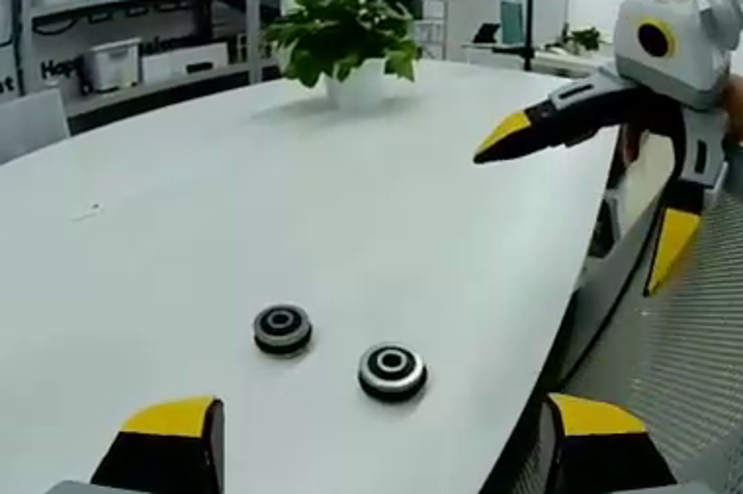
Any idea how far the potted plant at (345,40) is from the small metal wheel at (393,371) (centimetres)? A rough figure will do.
Around 79 cm.

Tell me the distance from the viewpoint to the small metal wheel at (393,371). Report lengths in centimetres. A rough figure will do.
About 25 cm.

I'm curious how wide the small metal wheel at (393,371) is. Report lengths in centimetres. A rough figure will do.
Somewhere near 4 cm.

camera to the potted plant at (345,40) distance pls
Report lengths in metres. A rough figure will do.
I'd say 0.86 m.

